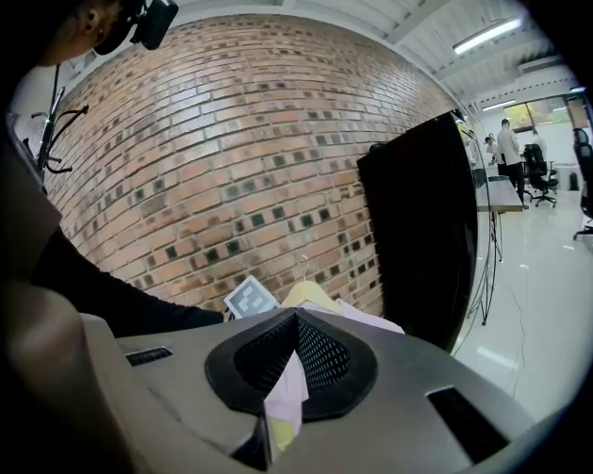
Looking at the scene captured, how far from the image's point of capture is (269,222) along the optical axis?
49.7 cm

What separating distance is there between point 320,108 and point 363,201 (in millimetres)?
472

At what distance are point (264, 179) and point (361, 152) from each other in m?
0.476

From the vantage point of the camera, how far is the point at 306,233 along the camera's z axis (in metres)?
0.540

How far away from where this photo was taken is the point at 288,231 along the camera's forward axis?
20.45 inches

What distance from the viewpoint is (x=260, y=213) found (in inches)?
19.15

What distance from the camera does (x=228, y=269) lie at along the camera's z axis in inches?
18.62

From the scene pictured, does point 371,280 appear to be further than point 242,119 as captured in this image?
Yes

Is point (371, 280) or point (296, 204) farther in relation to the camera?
point (371, 280)

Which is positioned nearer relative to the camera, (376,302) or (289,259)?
(289,259)

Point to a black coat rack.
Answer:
[54, 137]

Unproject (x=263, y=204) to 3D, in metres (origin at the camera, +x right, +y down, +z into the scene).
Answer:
(-0.116, -0.112, 0.486)

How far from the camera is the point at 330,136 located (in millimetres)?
533

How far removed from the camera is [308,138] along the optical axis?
1.667ft

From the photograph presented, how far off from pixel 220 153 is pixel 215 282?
0.464 m

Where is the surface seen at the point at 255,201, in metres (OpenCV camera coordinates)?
(-0.144, -0.124, 0.478)

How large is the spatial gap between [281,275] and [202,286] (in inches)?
11.76

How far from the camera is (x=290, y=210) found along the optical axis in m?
0.514
